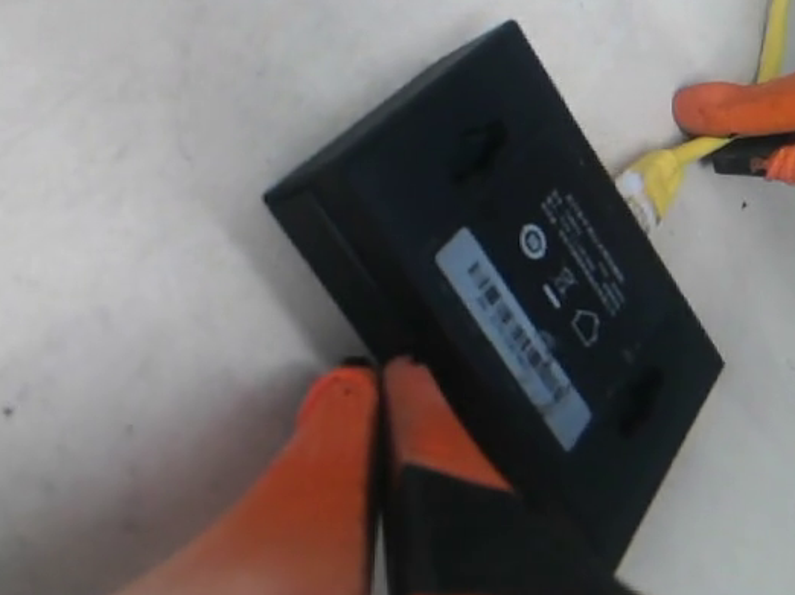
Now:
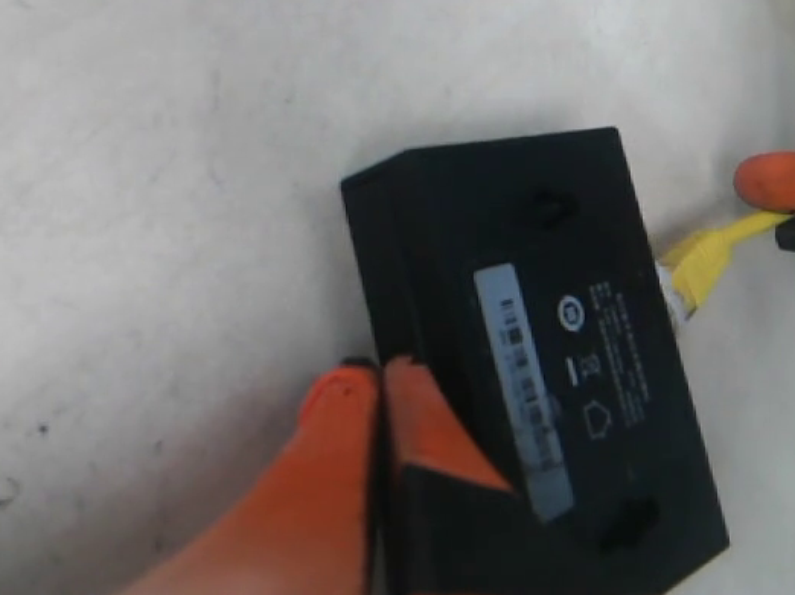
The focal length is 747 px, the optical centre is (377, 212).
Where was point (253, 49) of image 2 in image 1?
[224, 21]
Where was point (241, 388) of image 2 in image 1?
[214, 368]
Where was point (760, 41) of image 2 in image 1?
[743, 17]
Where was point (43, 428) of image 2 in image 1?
[8, 409]
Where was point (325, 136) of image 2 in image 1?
[300, 110]
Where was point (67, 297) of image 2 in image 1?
[31, 275]
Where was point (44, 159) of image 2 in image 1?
[5, 132]
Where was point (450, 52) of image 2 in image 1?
[428, 26]
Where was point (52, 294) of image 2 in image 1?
[15, 272]
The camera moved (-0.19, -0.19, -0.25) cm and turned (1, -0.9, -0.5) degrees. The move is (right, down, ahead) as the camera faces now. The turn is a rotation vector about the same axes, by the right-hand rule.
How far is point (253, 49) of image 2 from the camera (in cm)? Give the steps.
Match in image 1: (224, 21)
Lens distortion: small
Without the rotation = (224, 21) rotated by (-1, 0.9, 0.5) degrees = (238, 34)
Parallax in x = 238 - 253 = -15 px
Pixels from centre = 238 - 377 = -139 px
Depth = (focal length · move right - pixels from centre · move ahead) / parallax = (747 · (-0.19) - (-139) · (-0.25)) / (-15) = (-141.93 - 34.75) / (-15) = -176.68 / (-15) = 11.8 cm
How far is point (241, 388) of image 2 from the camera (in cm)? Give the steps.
Match in image 1: (214, 368)
Lens distortion: small
Without the rotation = (214, 368) rotated by (-1, 0.9, 0.5) degrees = (224, 380)
Parallax in x = 224 - 241 = -17 px
Pixels from centre = 224 - 377 = -153 px
Depth = (focal length · move right - pixels from centre · move ahead) / parallax = (747 · (-0.19) - (-153) · (-0.25)) / (-17) = (-141.93 - 38.25) / (-17) = -180.18 / (-17) = 10.6 cm
